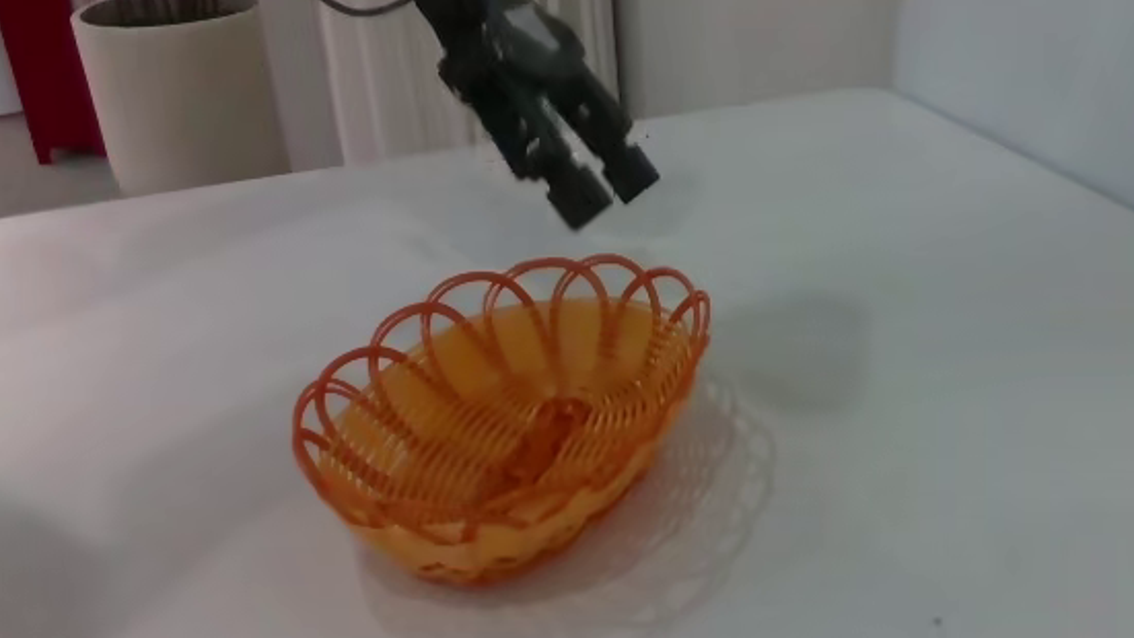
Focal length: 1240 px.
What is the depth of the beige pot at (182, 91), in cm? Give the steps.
Actual size: about 28.5 cm
Opposite edges: (95, 106), (269, 72)
Size in the image = sqrt((269 - 95)^2 + (106 - 72)^2) = 177 px
Distance = focal length * actual size / size in the image = 1240 * 28.5 / 177 = 199.7 cm
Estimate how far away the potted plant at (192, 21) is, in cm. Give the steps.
Actual size: about 27.5 cm
Opposite edges: (79, 44), (255, 10)
Size in the image = sqrt((255 - 79)^2 + (44 - 10)^2) = 179 px
Distance = focal length * actual size / size in the image = 1240 * 27.5 / 179 = 190.5 cm
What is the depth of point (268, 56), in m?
2.016
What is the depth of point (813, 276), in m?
0.578
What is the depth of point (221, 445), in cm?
47.0
